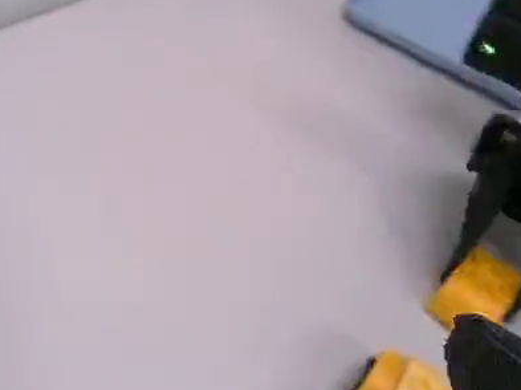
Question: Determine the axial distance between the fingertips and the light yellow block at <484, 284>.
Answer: 6.4 inches in the pointing direction.

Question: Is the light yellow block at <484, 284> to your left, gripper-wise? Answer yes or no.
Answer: No

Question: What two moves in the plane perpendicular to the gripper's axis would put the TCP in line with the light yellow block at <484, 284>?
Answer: Move 6.5 inches to the right and 4.8 inches down.

